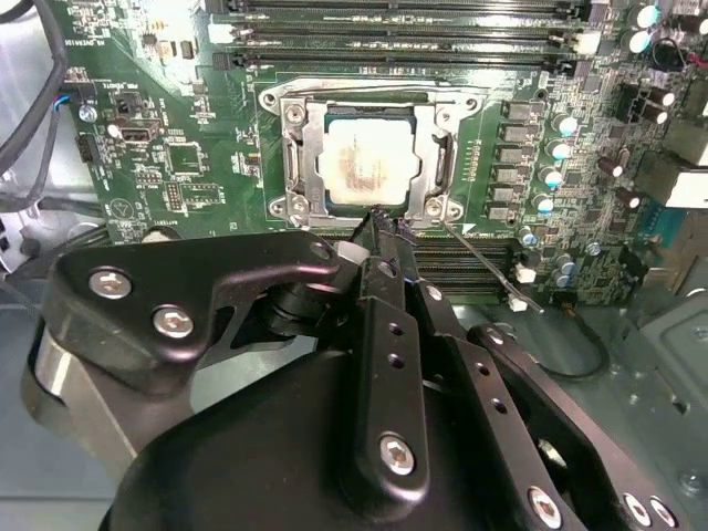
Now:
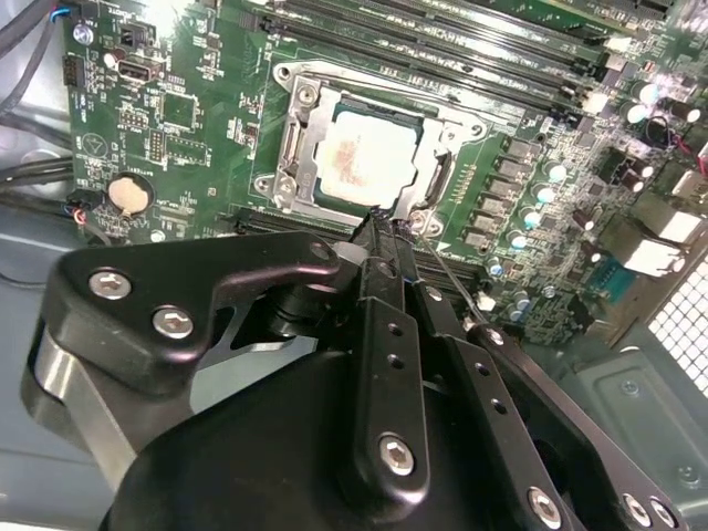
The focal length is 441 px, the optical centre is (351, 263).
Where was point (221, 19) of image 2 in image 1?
[200, 65]
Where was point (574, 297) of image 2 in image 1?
[623, 248]
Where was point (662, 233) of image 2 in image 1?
[700, 161]
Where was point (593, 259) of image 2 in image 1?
[632, 205]
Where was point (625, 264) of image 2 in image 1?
[667, 203]
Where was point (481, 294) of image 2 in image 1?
[519, 267]
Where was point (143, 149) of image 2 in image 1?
[163, 202]
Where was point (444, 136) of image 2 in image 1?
[439, 119]
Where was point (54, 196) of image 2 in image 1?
hidden
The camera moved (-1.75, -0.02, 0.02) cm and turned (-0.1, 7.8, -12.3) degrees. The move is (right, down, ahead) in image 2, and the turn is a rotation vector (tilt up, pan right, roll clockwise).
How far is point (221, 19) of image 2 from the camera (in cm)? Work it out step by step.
Match in image 1: (200, 65)
Lens distortion: small
Without the rotation = (200, 65) rotated by (0.1, -7.8, 12.3) degrees = (179, 18)
Shift in x = 179 - 221 = -42 px
Pixels from centre = 179 - 351 = -172 px
Depth = (focal length * move right - pixels from centre * move ahead) / shift = (441 * (-1.75) - (-172) * 0.02) / (-42) = (-771.75 - (-3.44)) / (-42) = -768.31 / (-42) = 18.3 cm
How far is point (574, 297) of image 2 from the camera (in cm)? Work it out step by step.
Match in image 1: (623, 248)
Lens distortion: small
Without the rotation = (623, 248) rotated by (0.1, -7.8, 12.3) degrees = (544, 296)
Shift in x = 544 - 574 = -30 px
Pixels from centre = 544 - 351 = 193 px
Depth = (focal length * move right - pixels from centre * move ahead) / shift = (441 * (-1.75) - 193 * 0.02) / (-30) = (-771.75 - 3.86) / (-30) = -775.61 / (-30) = 25.9 cm
